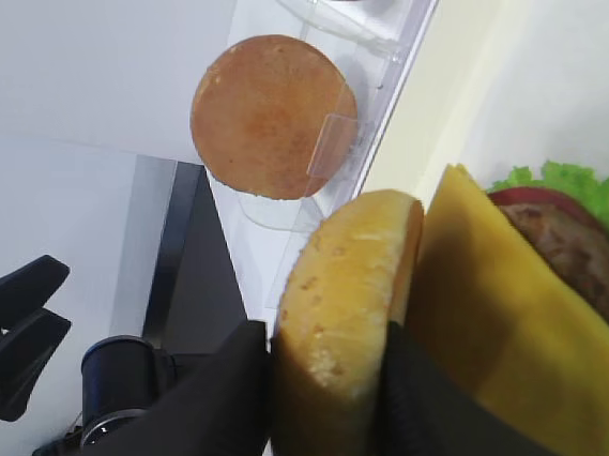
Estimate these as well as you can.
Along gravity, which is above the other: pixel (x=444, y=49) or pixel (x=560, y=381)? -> Pixel (x=560, y=381).
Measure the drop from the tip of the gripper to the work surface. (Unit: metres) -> 0.095 m.
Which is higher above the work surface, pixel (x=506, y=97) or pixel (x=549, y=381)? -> Pixel (x=549, y=381).
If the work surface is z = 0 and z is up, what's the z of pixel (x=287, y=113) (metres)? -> 0.051 m.
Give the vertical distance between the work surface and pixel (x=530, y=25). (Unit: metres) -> 0.000 m.
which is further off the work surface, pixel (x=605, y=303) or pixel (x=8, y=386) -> Pixel (x=8, y=386).
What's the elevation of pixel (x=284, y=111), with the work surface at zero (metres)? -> 0.052 m.
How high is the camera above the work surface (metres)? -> 0.149 m.
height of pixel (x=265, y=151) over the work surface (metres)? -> 0.057 m.
